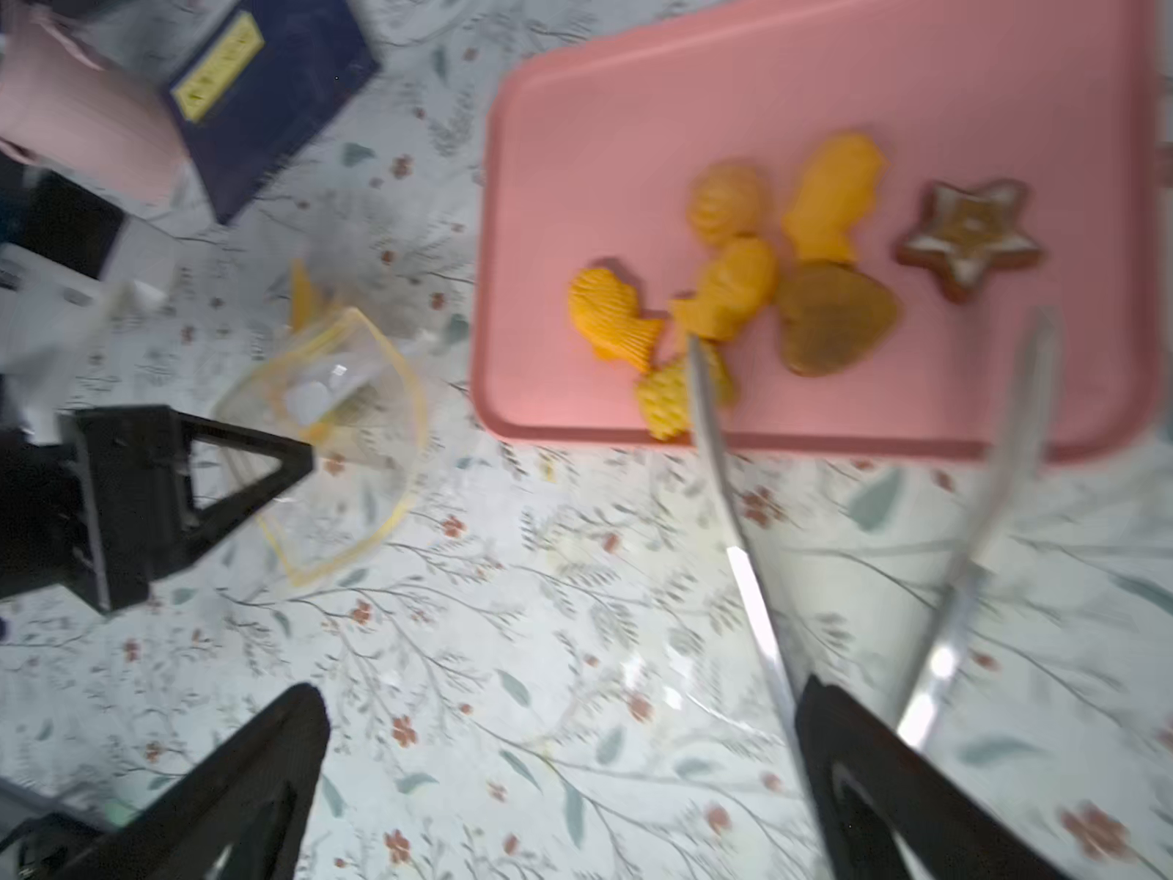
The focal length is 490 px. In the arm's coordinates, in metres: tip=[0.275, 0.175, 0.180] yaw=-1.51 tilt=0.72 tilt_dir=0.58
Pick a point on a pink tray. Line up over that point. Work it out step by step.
Pink tray: at (984, 89)
Going straight down, the gripper lands at: (706, 590)
Offset right in the image ≈ 0.129 m
Offset up in the image ≈ 0.212 m
Image right, in the arm's axes = (cos(yaw), sin(yaw)) = (cos(-1.51), sin(-1.51)) = (0.061, -0.998)
Image up, in the arm's axes = (-sin(yaw), cos(yaw)) = (0.998, 0.061)
Move = offset right × image right + offset up × image up = 0.129 × (0.061, -0.998) + 0.212 × (0.998, 0.061) = (0.219, -0.116) m
Target = tip + move = (0.275, 0.175) + (0.219, -0.116) = (0.494, 0.059) m
Length of the move = √(0.219² + (-0.116)²) = 0.248 m
Lined up before moving (within 0.02 m)? 0.248 ≥ 0.02, so no
